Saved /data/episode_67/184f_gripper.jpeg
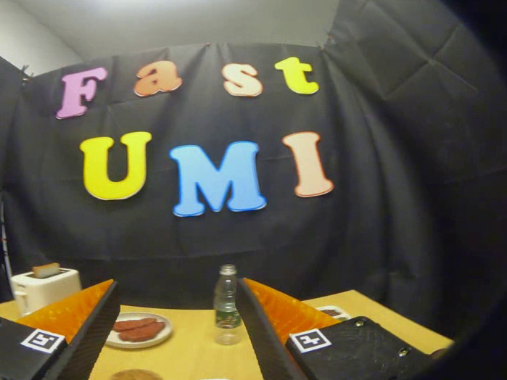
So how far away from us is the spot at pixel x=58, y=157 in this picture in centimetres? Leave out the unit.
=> 73.2
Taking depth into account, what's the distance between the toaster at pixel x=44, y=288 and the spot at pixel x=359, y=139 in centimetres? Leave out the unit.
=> 117.8
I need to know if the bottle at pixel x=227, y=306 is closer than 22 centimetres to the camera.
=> no
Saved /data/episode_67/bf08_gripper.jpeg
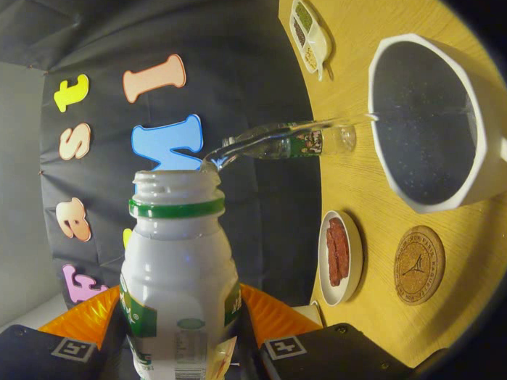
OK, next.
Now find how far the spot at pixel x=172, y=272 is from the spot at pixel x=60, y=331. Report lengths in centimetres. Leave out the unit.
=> 6.0
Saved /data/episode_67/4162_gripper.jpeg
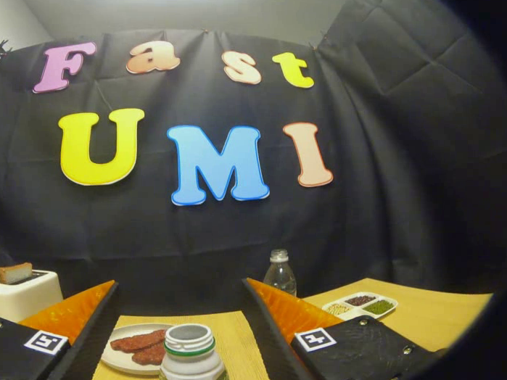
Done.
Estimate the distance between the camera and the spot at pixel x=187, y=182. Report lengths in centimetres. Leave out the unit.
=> 69.1
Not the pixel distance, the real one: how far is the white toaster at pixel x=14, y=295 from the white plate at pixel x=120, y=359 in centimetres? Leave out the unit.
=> 20.7
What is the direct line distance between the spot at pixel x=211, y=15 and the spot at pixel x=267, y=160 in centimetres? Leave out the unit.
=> 98.6
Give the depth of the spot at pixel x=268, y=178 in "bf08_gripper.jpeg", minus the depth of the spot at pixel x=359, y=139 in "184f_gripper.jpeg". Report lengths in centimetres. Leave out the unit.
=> -19.2
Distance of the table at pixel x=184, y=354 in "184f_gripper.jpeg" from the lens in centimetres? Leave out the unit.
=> 35.5
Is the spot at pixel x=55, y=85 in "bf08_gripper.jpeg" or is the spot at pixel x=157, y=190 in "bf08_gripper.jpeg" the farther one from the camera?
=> spot at pixel x=55, y=85 in "bf08_gripper.jpeg"
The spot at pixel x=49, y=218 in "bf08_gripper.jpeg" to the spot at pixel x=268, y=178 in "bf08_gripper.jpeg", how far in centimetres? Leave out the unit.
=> 109.7
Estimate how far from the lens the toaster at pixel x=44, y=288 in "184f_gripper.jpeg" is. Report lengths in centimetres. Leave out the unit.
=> 33.9
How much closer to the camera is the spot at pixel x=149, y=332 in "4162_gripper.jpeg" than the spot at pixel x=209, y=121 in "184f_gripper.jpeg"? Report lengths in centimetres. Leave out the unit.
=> 55.1
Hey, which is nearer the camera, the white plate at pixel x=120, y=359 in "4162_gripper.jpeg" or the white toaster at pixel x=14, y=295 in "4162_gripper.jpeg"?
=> white toaster
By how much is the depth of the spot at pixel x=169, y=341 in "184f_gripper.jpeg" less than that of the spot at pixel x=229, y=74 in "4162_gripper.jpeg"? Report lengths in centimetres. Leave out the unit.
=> 46.6
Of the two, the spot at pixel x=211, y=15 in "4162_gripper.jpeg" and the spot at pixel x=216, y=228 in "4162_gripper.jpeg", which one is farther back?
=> spot at pixel x=211, y=15 in "4162_gripper.jpeg"
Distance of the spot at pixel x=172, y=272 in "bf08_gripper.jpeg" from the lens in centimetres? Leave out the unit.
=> 8.2
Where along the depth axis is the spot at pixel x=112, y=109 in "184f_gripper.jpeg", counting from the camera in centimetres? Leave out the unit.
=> 83.0
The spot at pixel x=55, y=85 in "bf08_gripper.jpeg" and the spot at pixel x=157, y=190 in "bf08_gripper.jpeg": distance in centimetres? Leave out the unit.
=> 128.6
